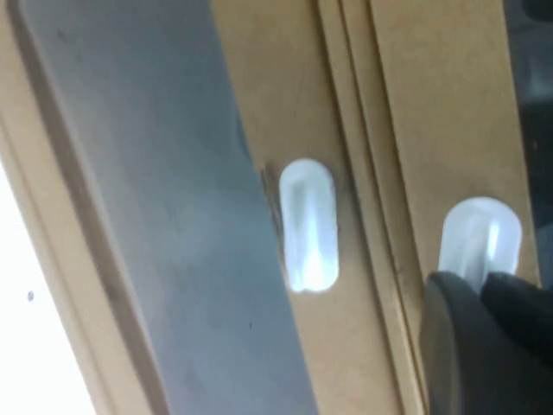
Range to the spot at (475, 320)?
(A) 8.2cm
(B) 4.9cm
A
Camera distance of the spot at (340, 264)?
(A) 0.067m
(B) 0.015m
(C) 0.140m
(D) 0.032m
C
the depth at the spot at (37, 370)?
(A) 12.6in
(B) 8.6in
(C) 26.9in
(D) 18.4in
B
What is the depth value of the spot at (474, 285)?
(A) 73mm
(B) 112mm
B
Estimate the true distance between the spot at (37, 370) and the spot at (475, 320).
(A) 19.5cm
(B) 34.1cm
A
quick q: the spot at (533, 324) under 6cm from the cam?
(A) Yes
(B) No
B
